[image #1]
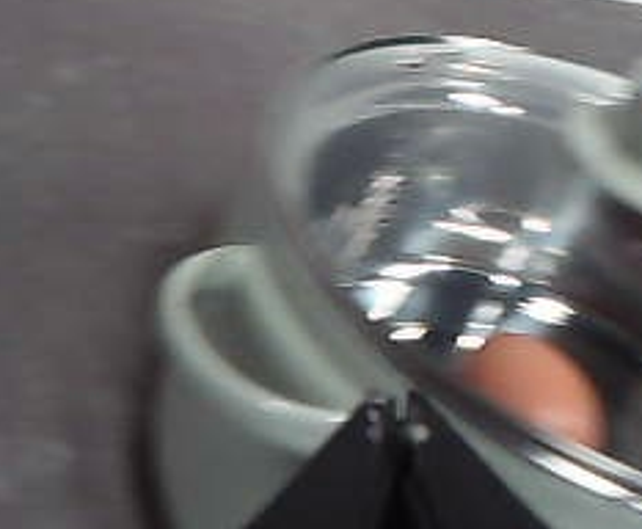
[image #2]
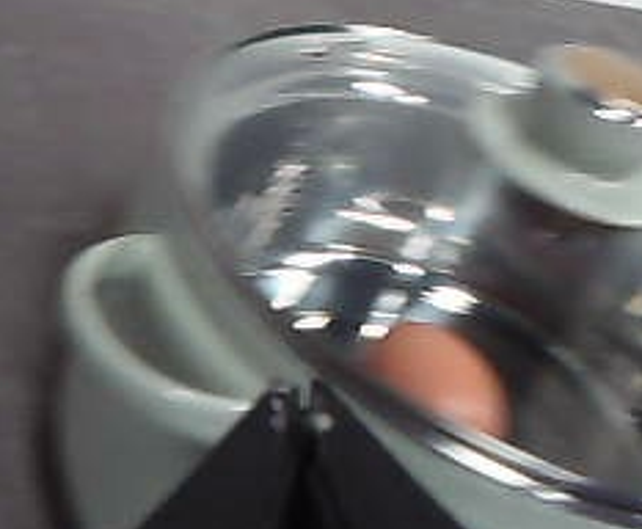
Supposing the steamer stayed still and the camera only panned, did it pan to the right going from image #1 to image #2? yes
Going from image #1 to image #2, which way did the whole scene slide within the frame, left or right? left
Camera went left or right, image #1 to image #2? right
